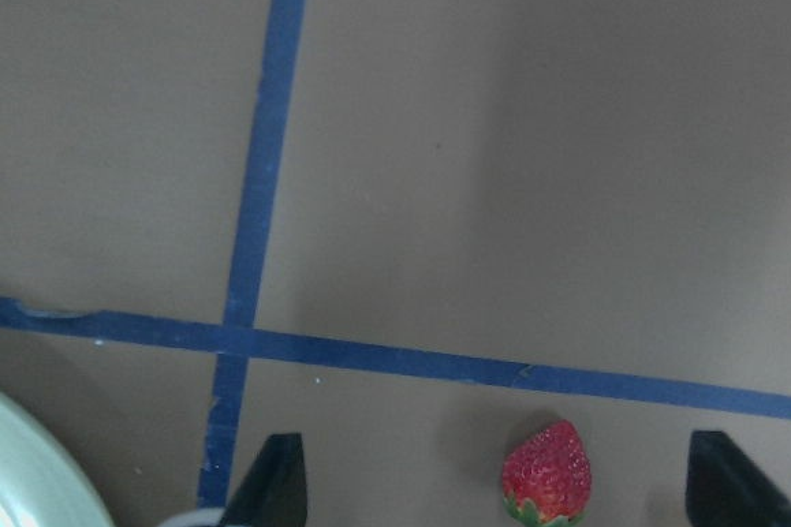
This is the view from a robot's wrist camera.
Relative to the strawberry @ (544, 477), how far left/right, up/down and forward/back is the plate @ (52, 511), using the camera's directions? left: 153 mm, then down: 5 mm, then back: 19 mm
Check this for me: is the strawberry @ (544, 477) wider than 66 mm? no
